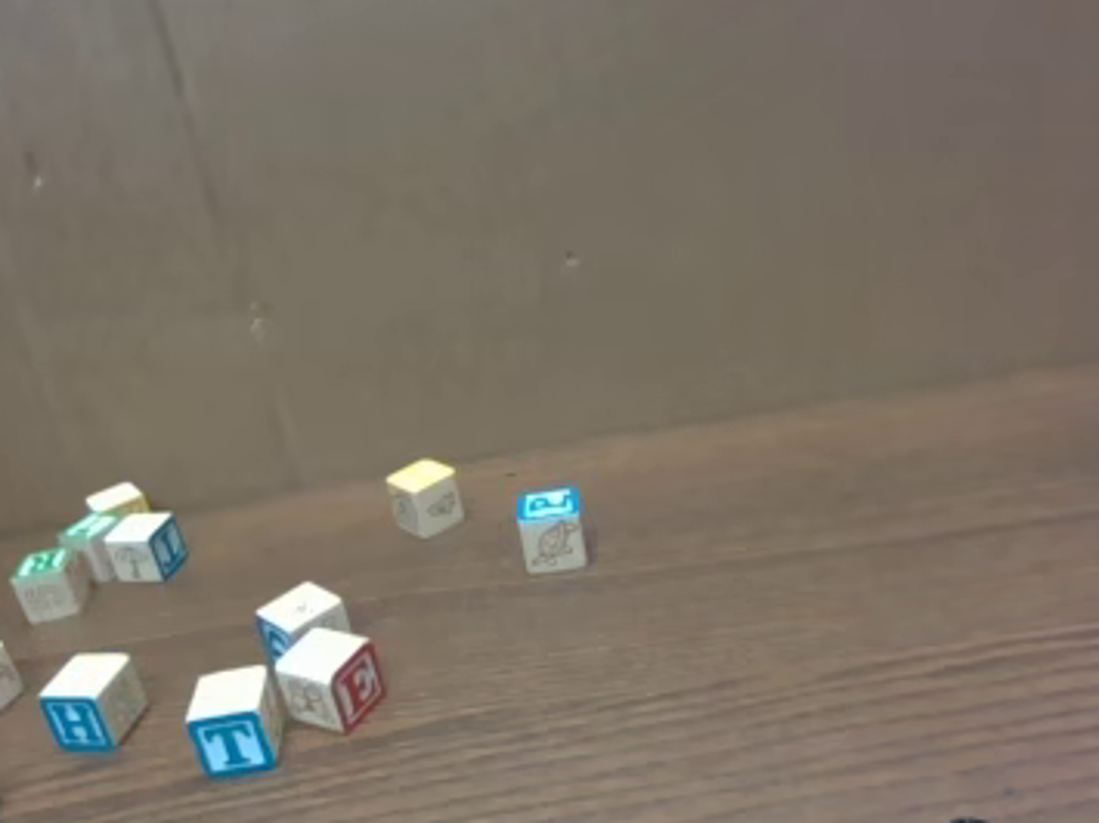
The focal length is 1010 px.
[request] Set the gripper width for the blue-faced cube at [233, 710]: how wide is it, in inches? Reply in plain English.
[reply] A grasp on the blue-faced cube at [233, 710] requires a jaw opening of about 1.4 inches.
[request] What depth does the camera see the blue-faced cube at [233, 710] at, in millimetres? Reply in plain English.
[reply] The blue-faced cube at [233, 710] has a depth from the camera of 394 millimetres.
